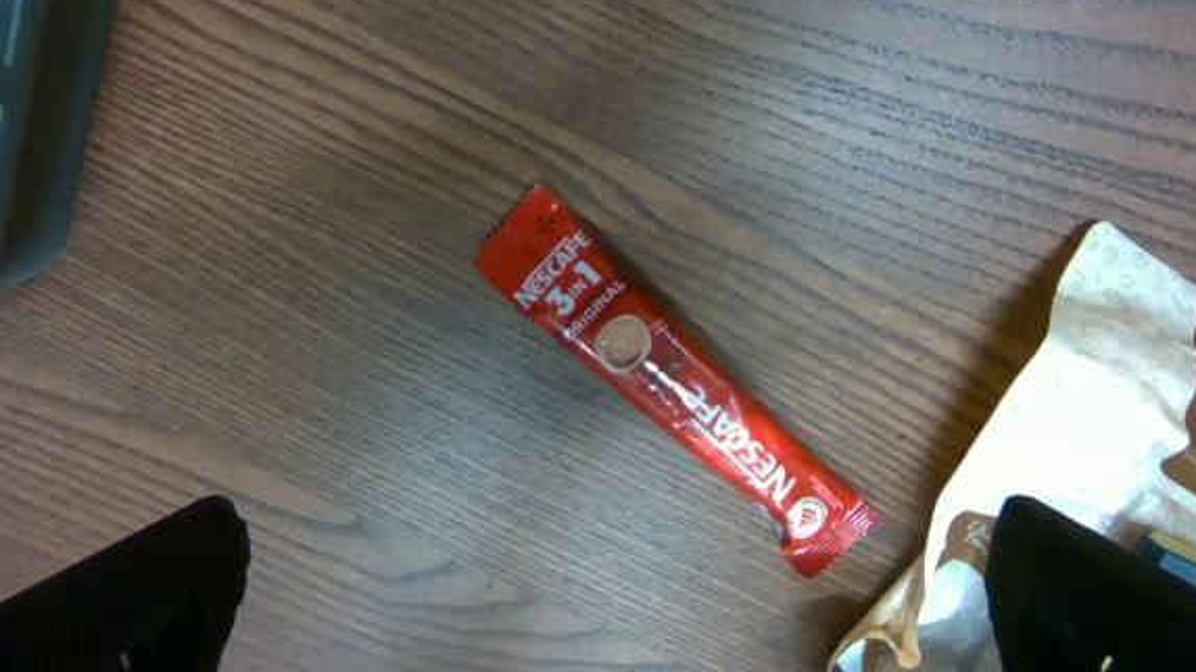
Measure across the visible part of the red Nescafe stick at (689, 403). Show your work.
Real size: about 15.5 cm
Endpoints: (504, 220), (840, 552)
Size in pixels = sqrt((840 - 504)^2 + (552 - 220)^2) = 472 px
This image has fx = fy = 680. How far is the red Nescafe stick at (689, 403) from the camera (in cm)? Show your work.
Distance = focal length * real size / size in pixels = 680 * 15.5 / 472 = 22.3 cm
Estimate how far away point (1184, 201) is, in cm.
19.4
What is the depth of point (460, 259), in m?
0.22
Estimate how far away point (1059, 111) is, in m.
0.19
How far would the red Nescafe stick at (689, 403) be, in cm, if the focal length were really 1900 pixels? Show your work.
Distance = focal length * real size / size in pixels = 1900 * 15.5 / 472 = 62.4 cm
